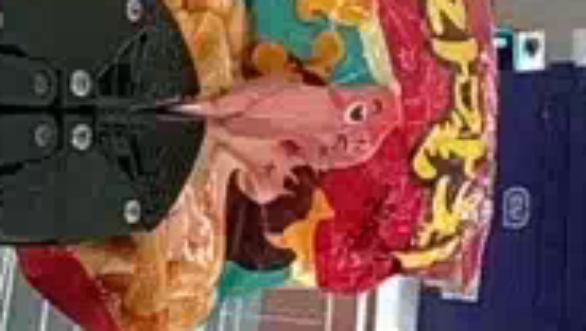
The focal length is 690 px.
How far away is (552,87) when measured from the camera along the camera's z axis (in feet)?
3.976

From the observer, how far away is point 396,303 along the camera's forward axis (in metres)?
1.212

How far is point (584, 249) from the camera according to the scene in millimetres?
1146

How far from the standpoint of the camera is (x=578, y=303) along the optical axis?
1.137 m

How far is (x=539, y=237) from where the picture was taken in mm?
1192

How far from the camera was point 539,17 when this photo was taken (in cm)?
246.2

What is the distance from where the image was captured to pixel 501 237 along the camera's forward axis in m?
1.228
